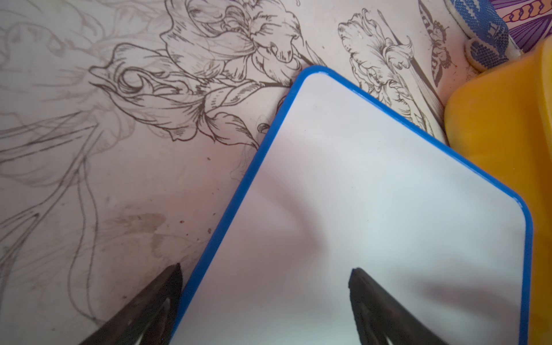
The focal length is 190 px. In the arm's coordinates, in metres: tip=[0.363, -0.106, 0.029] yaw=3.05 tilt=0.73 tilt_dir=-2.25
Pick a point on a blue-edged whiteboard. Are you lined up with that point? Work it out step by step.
Blue-edged whiteboard: at (355, 193)
Where the gripper would land, going straight down: (252, 265)
Gap right in the image ≈ 0.069 m
Gap up in the image ≈ 0.039 m
Image right, in the arm's axes = (cos(yaw), sin(yaw)) = (cos(3.05), sin(3.05)) = (-0.996, 0.091)
Image up, in the arm's axes = (-sin(yaw), cos(yaw)) = (-0.091, -0.996)
Move = gap right × image right + gap up × image up = 0.069 × (-0.996, 0.091) + 0.039 × (-0.091, -0.996) = (-0.072, -0.033) m
New position = tip + move = (0.363, -0.106) + (-0.072, -0.033) = (0.291, -0.139) m
Distance to move = √((-0.072)² + (-0.033)²) = 0.079 m
Lined up (within 0.02 m)? 0.079 ≥ 0.02, so no
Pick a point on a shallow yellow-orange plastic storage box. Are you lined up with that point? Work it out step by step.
Shallow yellow-orange plastic storage box: at (491, 107)
Where the gripper would land, going straight down: (252, 265)
Gap right in the image ≈ 0.210 m
Gap up in the image ≈ 0.110 m
Image right, in the arm's axes = (cos(yaw), sin(yaw)) = (cos(3.05), sin(3.05)) = (-0.996, 0.091)
Image up, in the arm's axes = (-sin(yaw), cos(yaw)) = (-0.091, -0.996)
Move = gap right × image right + gap up × image up = 0.210 × (-0.996, 0.091) + 0.110 × (-0.091, -0.996) = (-0.219, -0.090) m
New position = tip + move = (0.363, -0.106) + (-0.219, -0.090) = (0.144, -0.196) m
Distance to move = √((-0.219)² + (-0.090)²) = 0.237 m
Lined up (within 0.02 m)? 0.237 ≥ 0.02, so no
